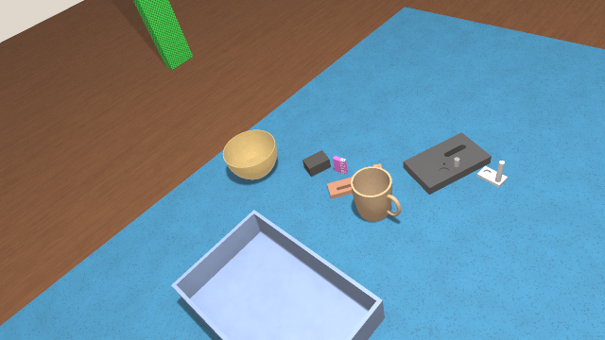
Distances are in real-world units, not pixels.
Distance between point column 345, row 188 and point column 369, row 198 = 6.2 inches
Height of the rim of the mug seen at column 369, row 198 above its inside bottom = 4.2 inches
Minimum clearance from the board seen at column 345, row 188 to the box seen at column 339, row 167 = 1.1 inches
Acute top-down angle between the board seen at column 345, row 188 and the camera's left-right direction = 11°
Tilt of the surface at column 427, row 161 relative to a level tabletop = 0°
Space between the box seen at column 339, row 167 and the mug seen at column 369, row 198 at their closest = 3.9 inches
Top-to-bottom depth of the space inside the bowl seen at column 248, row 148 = 3.3 inches
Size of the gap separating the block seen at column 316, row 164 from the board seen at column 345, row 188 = 2.5 inches
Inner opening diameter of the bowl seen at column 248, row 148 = 6.0 inches
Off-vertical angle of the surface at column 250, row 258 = 90°
